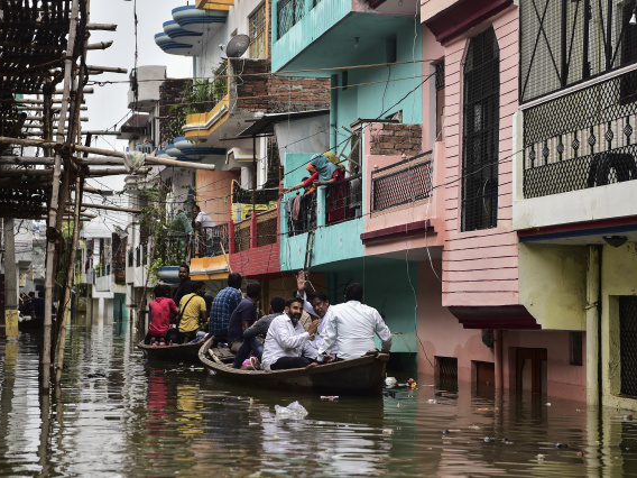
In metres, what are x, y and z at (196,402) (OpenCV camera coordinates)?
(-1.63, 2.18, 15.16)

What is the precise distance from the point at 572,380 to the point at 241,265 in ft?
52.3

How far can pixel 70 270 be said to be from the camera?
54.4 feet

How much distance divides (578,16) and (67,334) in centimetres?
3287

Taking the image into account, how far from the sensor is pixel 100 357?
2751 centimetres

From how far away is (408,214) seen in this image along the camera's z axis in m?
18.6

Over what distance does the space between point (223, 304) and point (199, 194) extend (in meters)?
22.5

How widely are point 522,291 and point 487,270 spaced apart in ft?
3.46

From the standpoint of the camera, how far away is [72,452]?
993 centimetres

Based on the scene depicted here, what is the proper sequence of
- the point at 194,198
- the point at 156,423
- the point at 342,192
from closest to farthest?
the point at 156,423 < the point at 342,192 < the point at 194,198

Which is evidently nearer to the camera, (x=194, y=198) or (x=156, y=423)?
(x=156, y=423)

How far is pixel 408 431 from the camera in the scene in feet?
39.0

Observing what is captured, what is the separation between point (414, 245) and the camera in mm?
18336

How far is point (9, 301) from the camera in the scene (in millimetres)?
35454

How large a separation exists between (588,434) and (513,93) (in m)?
5.51

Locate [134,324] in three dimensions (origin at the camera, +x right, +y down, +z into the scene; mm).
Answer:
(-9245, 4299, 56890)

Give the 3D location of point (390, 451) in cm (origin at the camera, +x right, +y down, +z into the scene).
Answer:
(66, 192, 1027)

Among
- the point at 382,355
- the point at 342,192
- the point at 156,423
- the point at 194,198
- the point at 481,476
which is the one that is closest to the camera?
the point at 481,476

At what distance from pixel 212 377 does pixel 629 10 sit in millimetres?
9754

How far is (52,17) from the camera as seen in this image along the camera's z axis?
53.1 ft

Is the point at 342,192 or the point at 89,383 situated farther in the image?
the point at 342,192

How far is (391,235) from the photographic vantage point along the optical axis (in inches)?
751

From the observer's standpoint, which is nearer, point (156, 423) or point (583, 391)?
point (156, 423)
